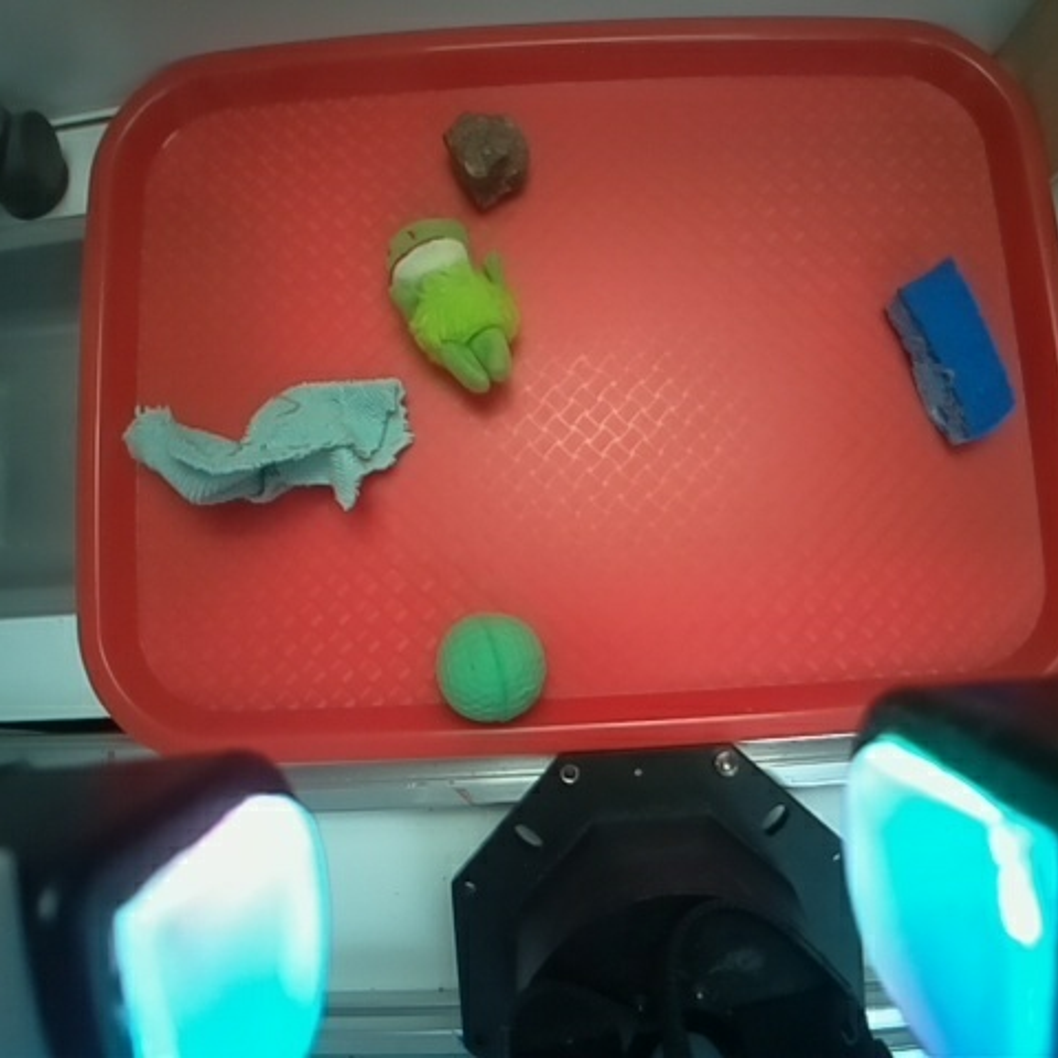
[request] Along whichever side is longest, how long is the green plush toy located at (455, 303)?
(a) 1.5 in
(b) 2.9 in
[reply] b
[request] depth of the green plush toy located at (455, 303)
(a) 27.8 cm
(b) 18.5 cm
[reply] a
